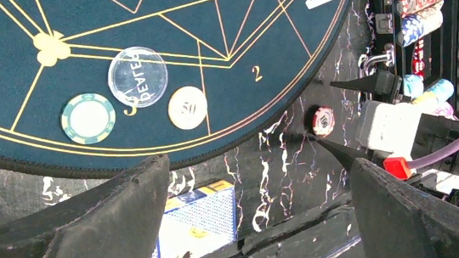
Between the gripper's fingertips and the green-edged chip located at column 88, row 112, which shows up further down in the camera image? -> the gripper's fingertips
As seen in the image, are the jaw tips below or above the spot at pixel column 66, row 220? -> above
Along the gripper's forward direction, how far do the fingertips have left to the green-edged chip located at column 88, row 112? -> 10.2cm
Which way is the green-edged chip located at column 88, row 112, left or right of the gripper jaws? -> left
